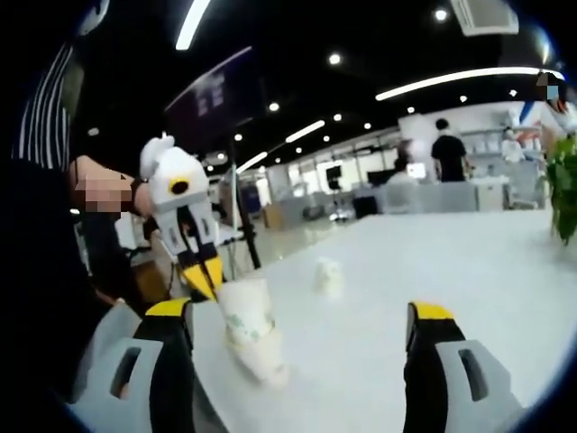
Prompt: Distance of the surface at (x=366, y=165) from the lens?
Response: 211.3 in.

Prompt: Depth reading at the surface at (x=356, y=336)?
Response: 10.8 in.

Prompt: When you look at this picture and think about how far things are from the camera, which would you say is nearer, the surface at (x=383, y=216) or the surface at (x=245, y=184)?
Response: The surface at (x=383, y=216).

Prompt: What's the distance from my viewpoint to the surface at (x=258, y=197)?
Response: 208.5 in.

